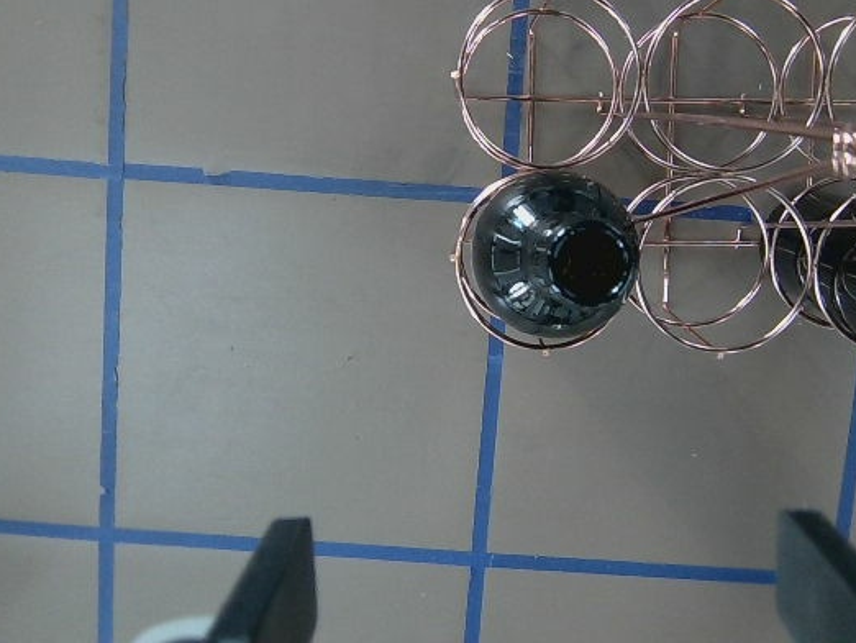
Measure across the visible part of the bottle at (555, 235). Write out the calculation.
Real size ~ 6.9 cm
Endpoints: (555, 173), (555, 337)
Size in pixels = 337 - 173 = 164 px
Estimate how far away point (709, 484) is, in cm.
49.4
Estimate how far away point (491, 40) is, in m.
0.46
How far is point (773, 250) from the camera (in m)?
0.43
